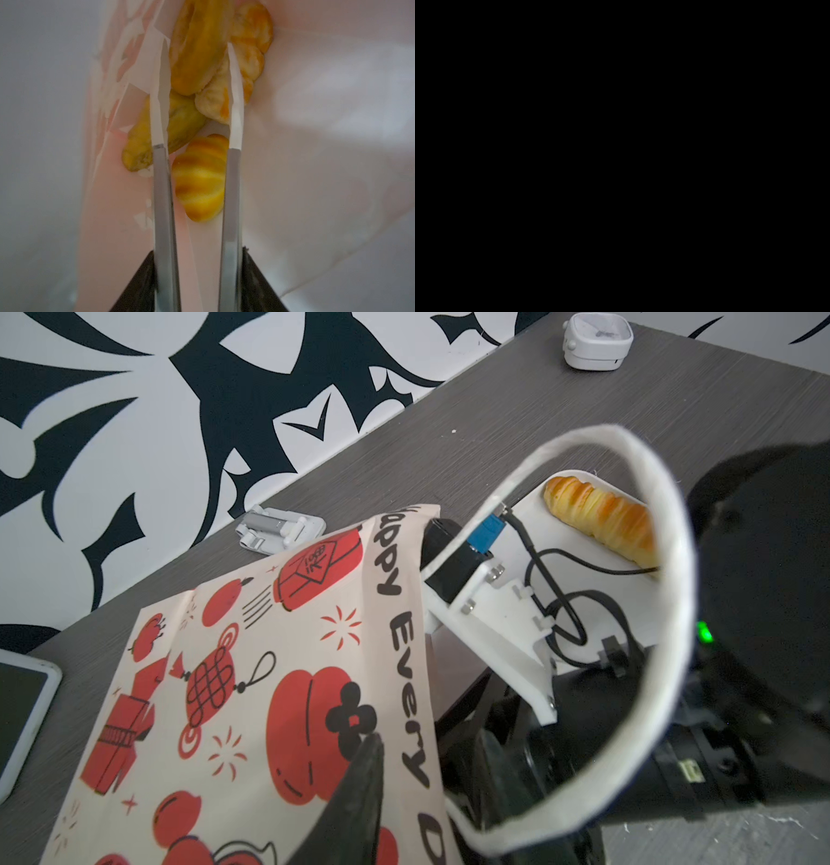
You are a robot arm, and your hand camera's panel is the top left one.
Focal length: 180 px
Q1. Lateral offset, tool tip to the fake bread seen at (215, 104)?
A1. Right 1.6 centimetres.

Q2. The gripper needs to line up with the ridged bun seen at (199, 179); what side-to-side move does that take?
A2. Right 0.3 centimetres.

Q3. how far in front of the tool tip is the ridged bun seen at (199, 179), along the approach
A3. 7.7 centimetres.

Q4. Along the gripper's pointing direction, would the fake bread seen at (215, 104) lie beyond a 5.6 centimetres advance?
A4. Yes.

